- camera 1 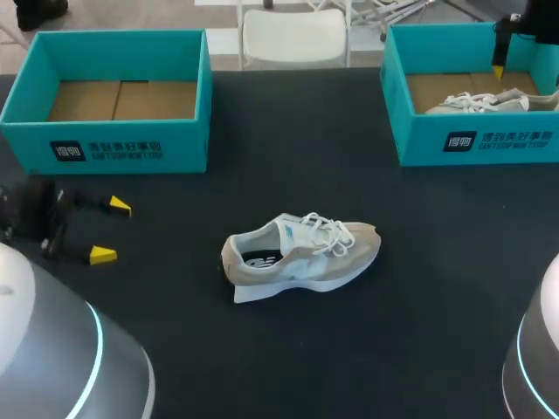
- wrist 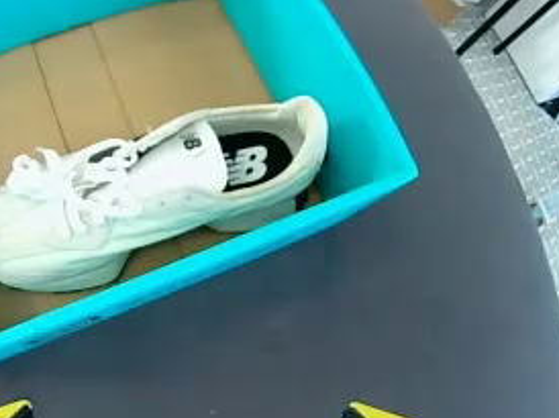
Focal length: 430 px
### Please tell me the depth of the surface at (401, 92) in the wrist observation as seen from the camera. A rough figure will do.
51 cm.

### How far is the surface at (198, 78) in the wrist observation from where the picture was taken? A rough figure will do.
42 cm.

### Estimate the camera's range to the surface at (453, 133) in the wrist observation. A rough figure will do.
52 cm.

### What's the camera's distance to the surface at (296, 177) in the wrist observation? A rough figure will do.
32 cm.

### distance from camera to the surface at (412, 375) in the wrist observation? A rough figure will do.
41 cm.

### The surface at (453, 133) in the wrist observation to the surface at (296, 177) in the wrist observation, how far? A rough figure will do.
30 cm.

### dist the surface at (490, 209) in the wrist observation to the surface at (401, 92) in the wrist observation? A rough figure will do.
18 cm.

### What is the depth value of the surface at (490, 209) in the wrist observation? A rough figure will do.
50 cm.

